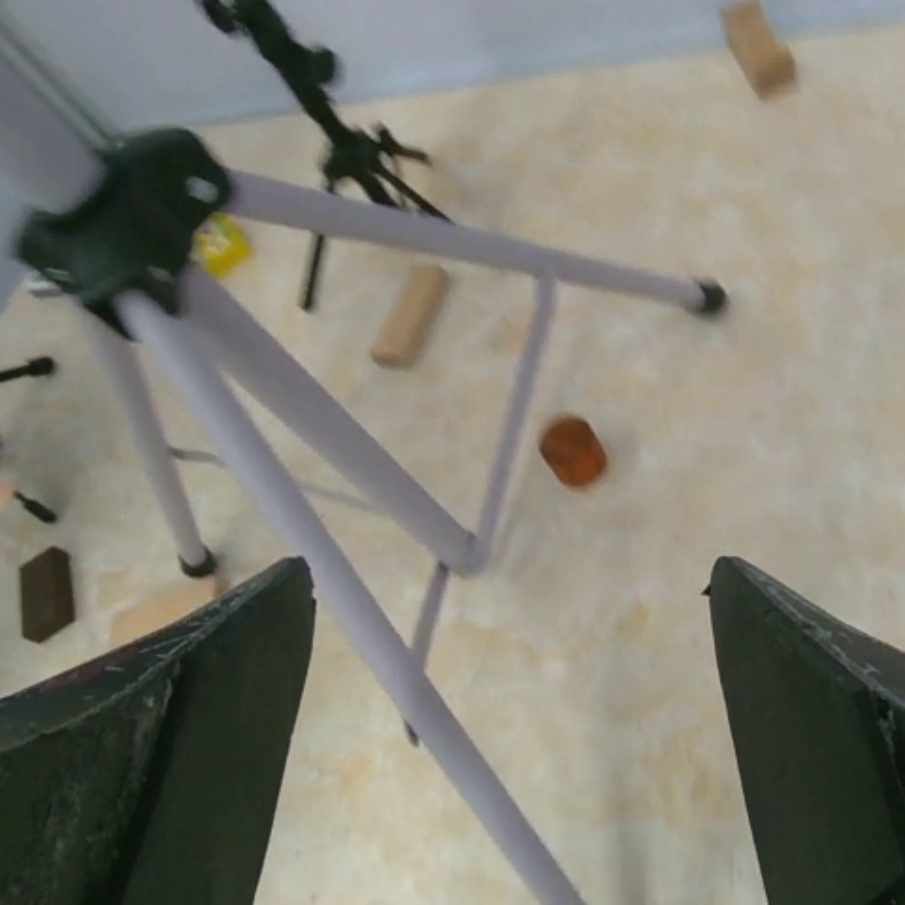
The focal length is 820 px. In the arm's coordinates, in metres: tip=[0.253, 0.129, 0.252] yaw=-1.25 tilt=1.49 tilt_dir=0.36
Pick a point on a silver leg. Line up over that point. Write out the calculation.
Silver leg: pixel (357, 625)
Where the gripper would land: (726, 823)
Error right in the picture ≈ -0.077 m
Error up in the picture ≈ 0.029 m
Picture right, in the arm's axes = (cos(yaw), sin(yaw)) = (cos(-1.25), sin(-1.25)) = (0.315, -0.949)
Picture up, in the arm's axes = (-sin(yaw), cos(yaw)) = (0.949, 0.315)
Move = error right × picture right + error up × picture up = -0.077 × (0.315, -0.949) + 0.029 × (0.949, 0.315) = (0.003, 0.082) m
Goal = tip + move = (0.253, 0.129) + (0.003, 0.082) = (0.256, 0.211) m
Length of the move = √(0.003² + 0.082²) = 0.082 m
Lined up before moving (within 0.02 m)? 0.082 ≥ 0.02, so no
